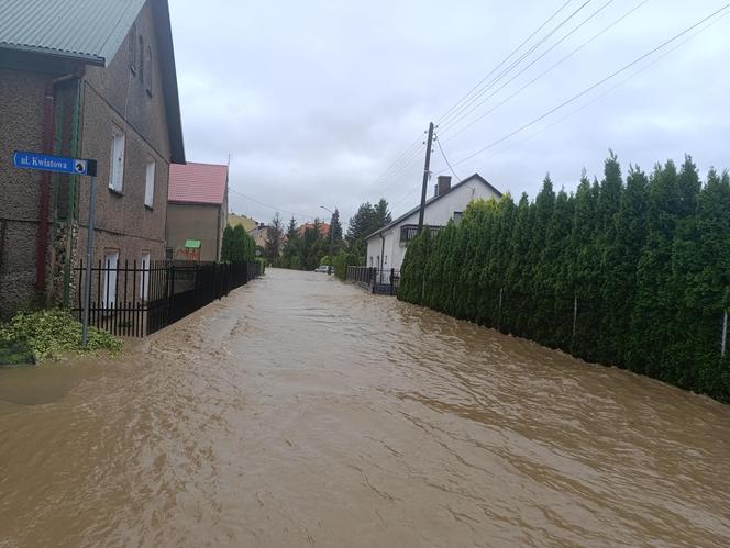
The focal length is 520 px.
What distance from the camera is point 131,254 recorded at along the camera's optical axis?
12539mm

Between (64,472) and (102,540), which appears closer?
(102,540)

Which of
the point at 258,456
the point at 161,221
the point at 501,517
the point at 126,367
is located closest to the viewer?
the point at 501,517

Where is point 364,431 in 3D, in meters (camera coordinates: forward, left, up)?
(5.00, 0.01, -1.53)

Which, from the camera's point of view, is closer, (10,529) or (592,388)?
(10,529)

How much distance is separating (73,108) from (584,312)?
950 centimetres

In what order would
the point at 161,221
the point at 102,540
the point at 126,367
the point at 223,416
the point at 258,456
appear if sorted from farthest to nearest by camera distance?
the point at 161,221 → the point at 126,367 → the point at 223,416 → the point at 258,456 → the point at 102,540

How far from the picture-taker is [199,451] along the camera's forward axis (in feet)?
14.0

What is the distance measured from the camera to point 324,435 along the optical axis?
4805 mm

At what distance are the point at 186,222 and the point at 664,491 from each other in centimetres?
2786

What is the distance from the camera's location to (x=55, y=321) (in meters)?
7.79

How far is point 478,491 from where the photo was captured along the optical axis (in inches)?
152

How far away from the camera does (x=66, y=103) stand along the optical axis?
8.27 m

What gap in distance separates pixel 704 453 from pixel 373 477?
334cm

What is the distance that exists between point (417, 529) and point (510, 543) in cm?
58

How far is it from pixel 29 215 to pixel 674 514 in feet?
30.1

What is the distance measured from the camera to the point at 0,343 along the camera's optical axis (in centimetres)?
704

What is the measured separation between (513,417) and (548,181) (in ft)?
25.2

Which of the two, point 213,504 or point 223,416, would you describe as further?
point 223,416

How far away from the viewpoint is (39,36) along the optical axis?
26.7ft

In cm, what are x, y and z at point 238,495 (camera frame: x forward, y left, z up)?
(352, 87, -152)

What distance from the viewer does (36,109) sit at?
815 centimetres

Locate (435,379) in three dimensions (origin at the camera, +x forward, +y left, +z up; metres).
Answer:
(7.45, -1.03, -1.53)
